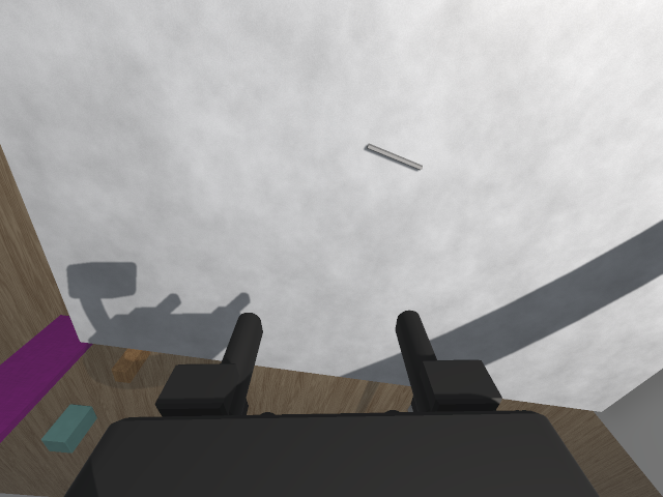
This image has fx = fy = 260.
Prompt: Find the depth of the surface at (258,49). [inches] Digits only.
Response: 8.1

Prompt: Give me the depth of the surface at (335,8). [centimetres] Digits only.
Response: 19.3

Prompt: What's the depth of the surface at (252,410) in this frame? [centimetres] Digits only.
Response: 204.6

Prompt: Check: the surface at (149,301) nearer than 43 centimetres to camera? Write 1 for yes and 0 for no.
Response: 1

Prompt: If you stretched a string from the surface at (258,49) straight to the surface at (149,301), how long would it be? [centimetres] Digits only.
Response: 31.7

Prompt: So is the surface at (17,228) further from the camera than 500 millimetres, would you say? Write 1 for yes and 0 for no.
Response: 1

